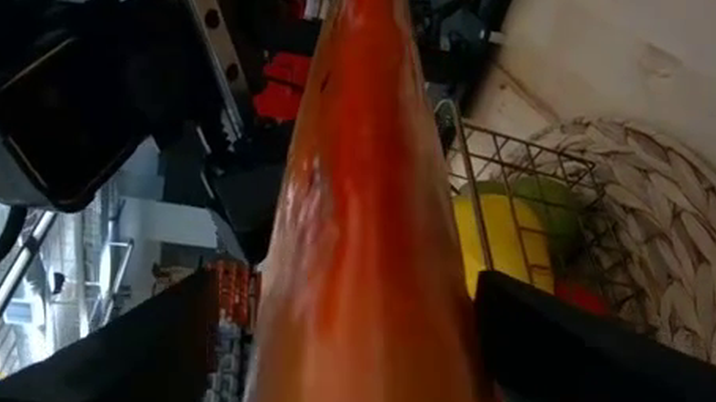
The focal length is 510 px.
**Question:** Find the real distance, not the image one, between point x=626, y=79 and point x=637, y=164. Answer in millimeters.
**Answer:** around 78 millimeters

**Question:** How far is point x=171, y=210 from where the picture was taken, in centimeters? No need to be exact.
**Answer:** around 498 centimeters

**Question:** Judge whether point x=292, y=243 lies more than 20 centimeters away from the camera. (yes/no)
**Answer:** no

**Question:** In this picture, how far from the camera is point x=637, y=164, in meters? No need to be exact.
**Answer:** around 0.37 meters

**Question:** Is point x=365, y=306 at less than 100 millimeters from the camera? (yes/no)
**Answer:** yes

